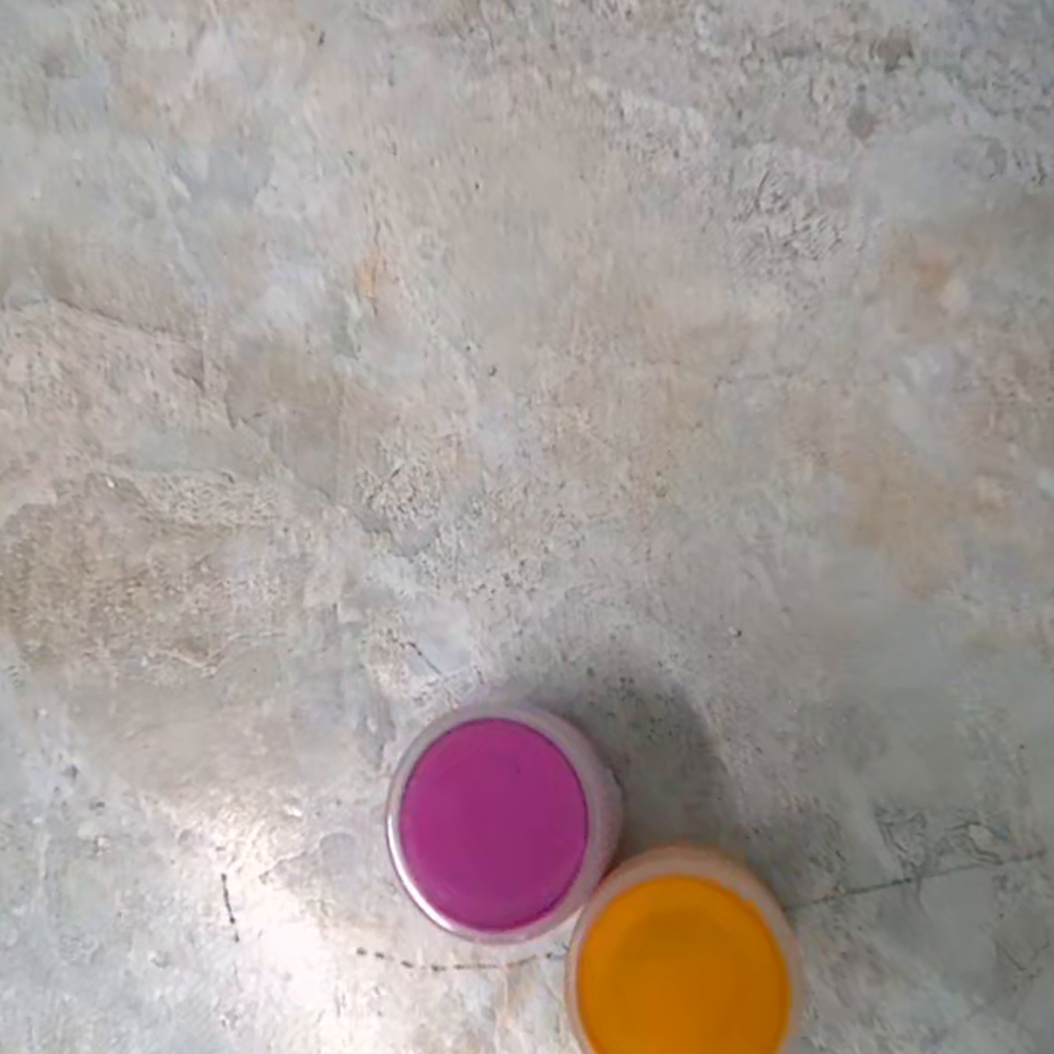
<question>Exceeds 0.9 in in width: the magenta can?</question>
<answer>yes</answer>
